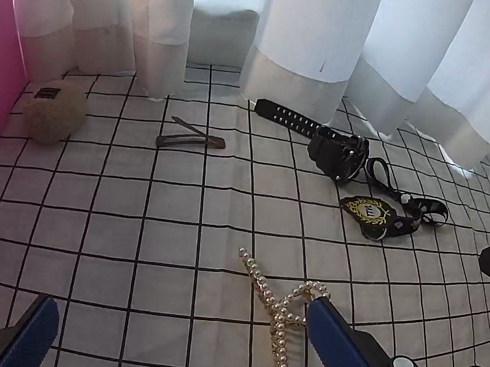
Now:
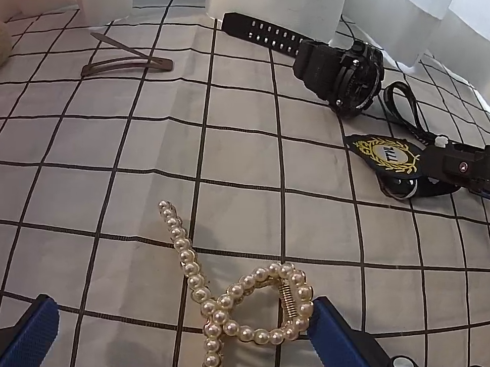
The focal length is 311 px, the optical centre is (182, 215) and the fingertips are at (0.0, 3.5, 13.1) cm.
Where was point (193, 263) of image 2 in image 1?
[266, 283]
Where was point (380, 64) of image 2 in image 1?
[367, 149]
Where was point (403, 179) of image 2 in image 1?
[377, 228]
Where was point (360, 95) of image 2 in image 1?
[352, 169]
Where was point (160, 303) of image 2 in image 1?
[241, 309]
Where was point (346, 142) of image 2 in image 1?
[340, 203]
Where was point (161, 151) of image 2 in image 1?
[230, 213]
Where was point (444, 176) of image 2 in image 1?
[407, 222]
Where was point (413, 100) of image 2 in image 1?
[388, 165]
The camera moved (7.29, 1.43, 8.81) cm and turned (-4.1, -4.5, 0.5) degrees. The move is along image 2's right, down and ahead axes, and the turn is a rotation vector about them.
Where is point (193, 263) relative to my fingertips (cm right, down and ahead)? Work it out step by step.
Match in image 1: (266, 283)
Lens distortion: small
Without the rotation = (266, 283) rotated by (4.1, 4.5, -0.5) degrees = (292, 261)
Shift in x = 292 − 193 = 99 px
Pixels from centre = 292 − 182 = 110 px
Depth = (focal length × move right − pixels from centre × move ahead) ÷ shift = (311 × 7.29 − 110 × 8.81) ÷ 99 = (2267.19 − 969.1) ÷ 99 = 1298.09 ÷ 99 = 13.1 cm
Right of the camera = (x − centre x) × depth ÷ focal length = (193 − 182) × 13.1 ÷ 311 = 0.5 cm
Down from the camera = (y − centre y) × depth ÷ focal length = (263 − 215) × 13.1 ÷ 311 = 2.0 cm
Offset = (right, down, depth) − fingertips = (0.5, 2.0, 13.1) − (0.0, 3.5, 13.1) = (0.5, -1.5, 0.0) cm
Between the fingers? maybe
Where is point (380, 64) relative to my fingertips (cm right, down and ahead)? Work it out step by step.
Match in image 1: (367, 149)
Lens distortion: too large to triangulate
Depth by eye ≈ 15.6 cm
Right of the camera ≈ 13.1 cm
Down from the camera ≈ -10.0 cm
Offset = (right, down, depth) − fingertips = (13.1, -10.0, 15.6) − (0.0, 3.5, 13.1) = (13.1, -13.5, 2.5) cm
Between the fingers? no
